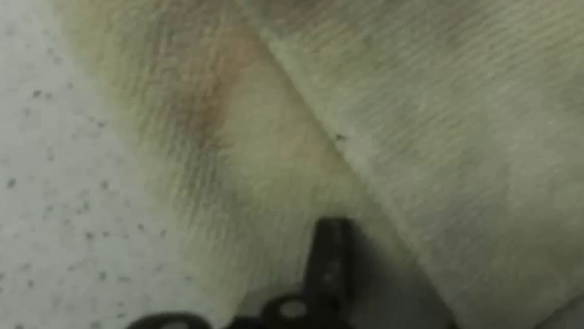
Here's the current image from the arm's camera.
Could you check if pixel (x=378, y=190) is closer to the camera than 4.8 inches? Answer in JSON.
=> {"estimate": false}
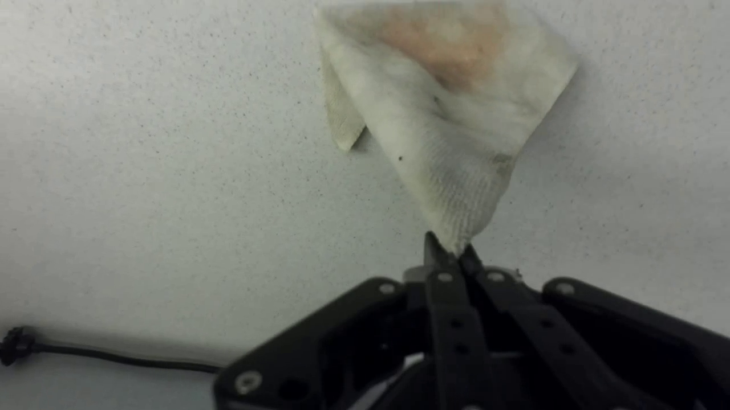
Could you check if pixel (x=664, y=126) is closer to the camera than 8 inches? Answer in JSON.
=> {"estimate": false}
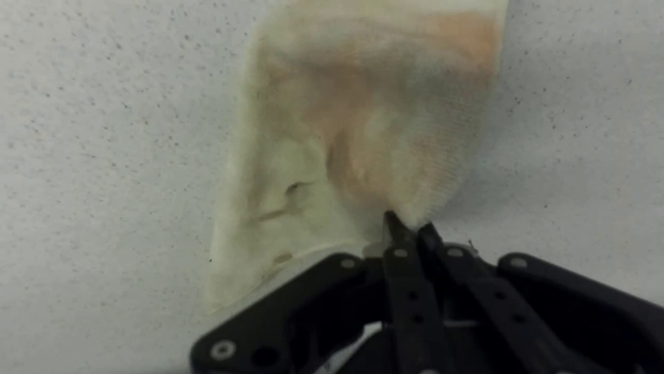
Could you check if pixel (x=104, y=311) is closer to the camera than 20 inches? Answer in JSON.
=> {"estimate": true}
